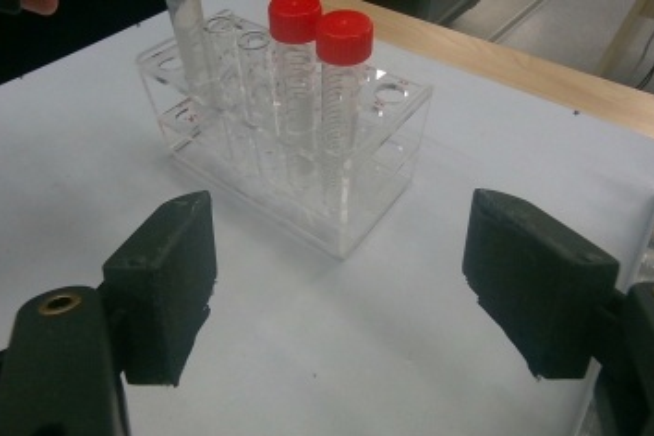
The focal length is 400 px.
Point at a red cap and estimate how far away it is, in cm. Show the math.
Pixel: (342, 41)
Edge pixels: (316, 37), (372, 37)
Span in the image = 372 - 316 = 56 px
Real span: about 2.0 cm
Distance = focal length * real span / span in the image = 400 * 2.0 / 56 = 14.3 cm
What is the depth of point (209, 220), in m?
0.098
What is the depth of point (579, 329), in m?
0.074
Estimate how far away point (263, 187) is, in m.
0.248
